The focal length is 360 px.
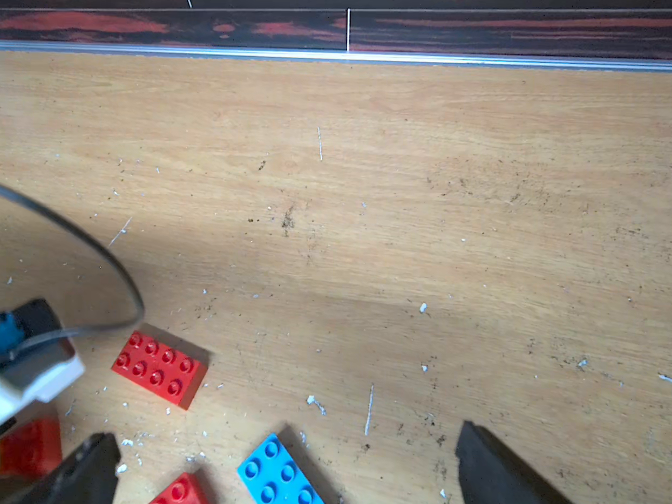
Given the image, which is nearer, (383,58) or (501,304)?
(501,304)

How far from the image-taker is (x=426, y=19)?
0.479 m

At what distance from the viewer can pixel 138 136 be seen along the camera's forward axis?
1.337 ft

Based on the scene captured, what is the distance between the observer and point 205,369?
0.880 ft

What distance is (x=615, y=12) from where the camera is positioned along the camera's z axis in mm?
462

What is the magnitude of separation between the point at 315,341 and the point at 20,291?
28.0 centimetres

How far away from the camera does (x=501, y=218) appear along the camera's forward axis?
0.355 meters

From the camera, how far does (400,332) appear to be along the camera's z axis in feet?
0.970

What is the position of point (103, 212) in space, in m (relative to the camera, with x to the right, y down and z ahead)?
(-0.244, -0.039, 0.346)

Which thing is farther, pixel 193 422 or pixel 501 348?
pixel 501 348

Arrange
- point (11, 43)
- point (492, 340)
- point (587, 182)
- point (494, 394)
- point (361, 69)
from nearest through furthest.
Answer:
point (494, 394), point (492, 340), point (587, 182), point (361, 69), point (11, 43)

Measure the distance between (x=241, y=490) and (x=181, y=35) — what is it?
1.815ft

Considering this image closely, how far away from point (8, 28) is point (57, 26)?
103 mm

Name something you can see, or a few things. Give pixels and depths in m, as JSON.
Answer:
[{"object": "light blue brick", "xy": [287, 498], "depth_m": 0.218}]

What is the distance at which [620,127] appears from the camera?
16.60 inches

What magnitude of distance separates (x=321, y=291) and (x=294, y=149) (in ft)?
0.548

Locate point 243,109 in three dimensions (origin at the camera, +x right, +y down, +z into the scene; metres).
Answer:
(-0.116, -0.165, 0.435)

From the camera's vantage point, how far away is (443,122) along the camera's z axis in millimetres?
423
